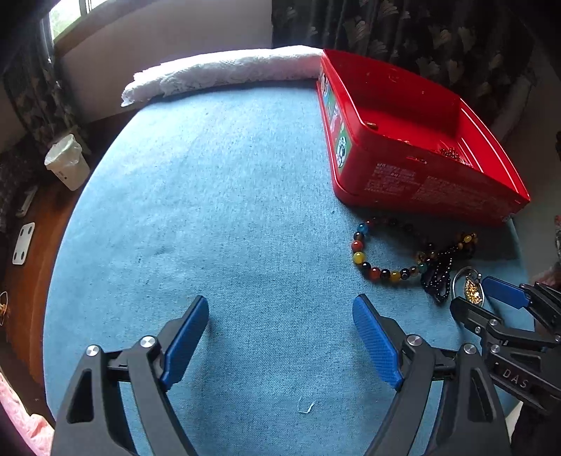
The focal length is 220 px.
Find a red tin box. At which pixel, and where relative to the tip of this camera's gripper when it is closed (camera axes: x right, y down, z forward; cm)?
(414, 179), offset (9.4, -7.6, -0.4)

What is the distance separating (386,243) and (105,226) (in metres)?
0.233

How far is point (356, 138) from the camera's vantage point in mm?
115

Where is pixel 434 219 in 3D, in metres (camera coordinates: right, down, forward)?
(0.143, -0.017, 0.162)

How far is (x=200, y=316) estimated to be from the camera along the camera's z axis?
0.102 metres

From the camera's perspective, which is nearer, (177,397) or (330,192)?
(177,397)

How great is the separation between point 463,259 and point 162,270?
0.819 ft

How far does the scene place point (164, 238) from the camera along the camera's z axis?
140 millimetres

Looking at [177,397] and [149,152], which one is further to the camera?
[149,152]

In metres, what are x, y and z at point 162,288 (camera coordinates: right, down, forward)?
(-0.078, 0.033, 0.124)

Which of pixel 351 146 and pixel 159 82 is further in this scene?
pixel 159 82

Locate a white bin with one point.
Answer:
(67, 165)

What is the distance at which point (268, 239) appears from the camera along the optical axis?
0.474ft

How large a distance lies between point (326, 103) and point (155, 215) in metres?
0.196

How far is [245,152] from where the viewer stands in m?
0.182

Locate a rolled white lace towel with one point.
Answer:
(224, 70)

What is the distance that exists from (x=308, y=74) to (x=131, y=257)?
0.331 m

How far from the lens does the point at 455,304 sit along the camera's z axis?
119 mm

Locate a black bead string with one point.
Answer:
(438, 281)

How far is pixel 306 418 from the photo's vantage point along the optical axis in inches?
3.64

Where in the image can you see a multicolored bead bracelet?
(375, 260)

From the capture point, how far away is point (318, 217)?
155 millimetres
